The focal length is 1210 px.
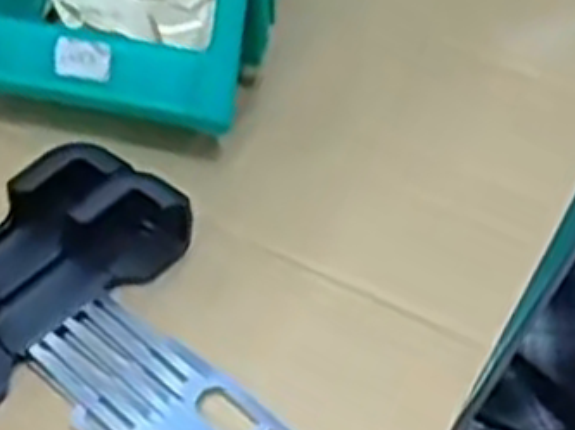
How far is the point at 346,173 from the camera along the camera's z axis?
1.435ft

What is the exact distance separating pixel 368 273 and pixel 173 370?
0.244 ft

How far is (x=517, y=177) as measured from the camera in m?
0.433

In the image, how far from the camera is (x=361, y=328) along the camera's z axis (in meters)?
0.392

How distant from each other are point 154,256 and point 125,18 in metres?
0.105

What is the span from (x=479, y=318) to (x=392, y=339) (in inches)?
1.16

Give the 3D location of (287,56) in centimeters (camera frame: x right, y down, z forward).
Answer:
(0.0, -6.2, 47.1)

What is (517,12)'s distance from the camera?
492 mm

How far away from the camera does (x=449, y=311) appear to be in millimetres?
398

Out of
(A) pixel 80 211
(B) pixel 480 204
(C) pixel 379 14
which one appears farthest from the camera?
(C) pixel 379 14

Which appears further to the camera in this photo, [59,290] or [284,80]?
[284,80]

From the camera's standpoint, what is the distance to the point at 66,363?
380 millimetres

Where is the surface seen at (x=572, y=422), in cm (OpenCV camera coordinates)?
(17.5, 12.7, 74.3)

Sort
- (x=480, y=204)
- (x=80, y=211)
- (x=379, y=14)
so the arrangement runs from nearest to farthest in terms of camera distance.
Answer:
(x=80, y=211) → (x=480, y=204) → (x=379, y=14)

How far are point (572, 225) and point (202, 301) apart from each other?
0.133m

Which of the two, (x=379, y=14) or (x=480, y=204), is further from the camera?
(x=379, y=14)

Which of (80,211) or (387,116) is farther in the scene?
(387,116)

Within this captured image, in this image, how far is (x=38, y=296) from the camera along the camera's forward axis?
0.391 m

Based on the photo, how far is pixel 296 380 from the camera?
0.380 m

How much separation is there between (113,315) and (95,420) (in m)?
0.038

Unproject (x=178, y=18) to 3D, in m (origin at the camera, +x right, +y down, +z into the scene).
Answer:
(-0.042, -0.075, 0.460)

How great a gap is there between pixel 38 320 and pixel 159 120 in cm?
8.6

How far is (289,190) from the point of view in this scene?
1.411 ft
